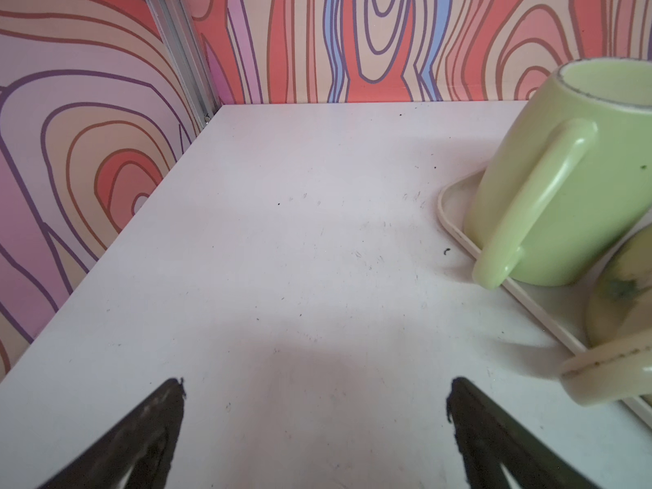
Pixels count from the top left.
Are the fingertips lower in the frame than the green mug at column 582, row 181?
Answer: yes
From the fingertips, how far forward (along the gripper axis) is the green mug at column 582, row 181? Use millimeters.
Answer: ~70 millimeters
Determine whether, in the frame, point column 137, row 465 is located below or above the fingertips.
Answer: below
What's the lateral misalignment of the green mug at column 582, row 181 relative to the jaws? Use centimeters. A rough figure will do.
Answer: 13 centimeters right
